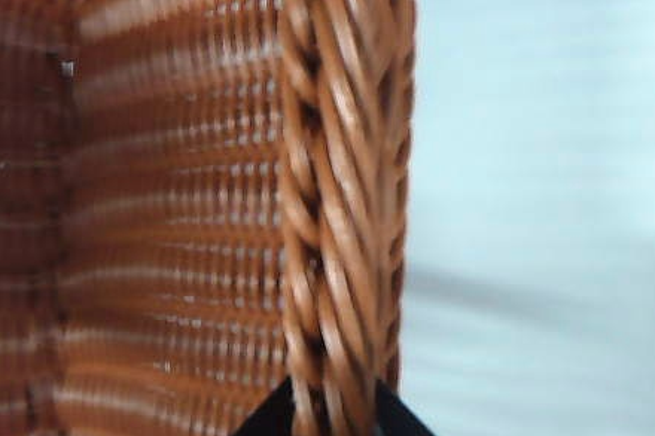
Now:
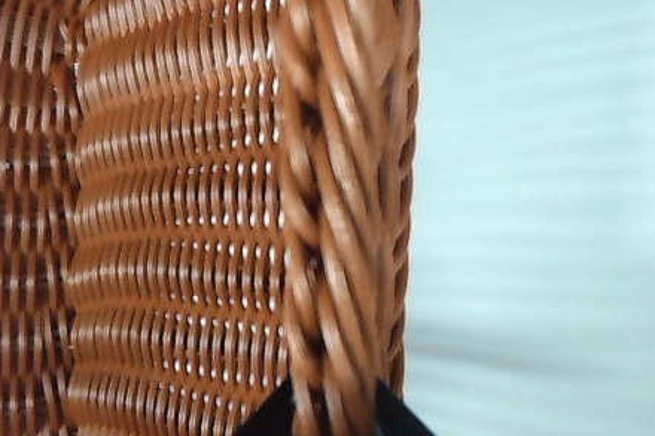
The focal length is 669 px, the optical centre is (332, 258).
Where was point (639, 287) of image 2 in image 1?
out of view
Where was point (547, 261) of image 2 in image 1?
[620, 147]
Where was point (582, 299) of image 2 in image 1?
out of view
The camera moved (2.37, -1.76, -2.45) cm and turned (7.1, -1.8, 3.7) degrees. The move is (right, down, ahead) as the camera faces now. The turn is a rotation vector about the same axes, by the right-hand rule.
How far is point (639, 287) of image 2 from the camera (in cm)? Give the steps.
Match in image 1: out of view, so can't triangulate
Estimated depth ≈ 23.9 cm
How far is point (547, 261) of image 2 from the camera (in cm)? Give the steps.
Match in image 1: (620, 147)
Lens distortion: small
Without the rotation = (620, 147) rotated by (-7.1, 1.8, -3.7) degrees = (636, 211)
Disparity in x = 636 − 547 = 89 px
Pixels from centre = 636 − 332 = 304 px
Depth = (focal length × move right − pixels from centre × move ahead) ÷ disparity = (669 × 2.37 − 304 × (-2.45)) ÷ 89 = (1585.53 − (-744.8)) ÷ 89 = 2330.33 ÷ 89 = 26.2 cm
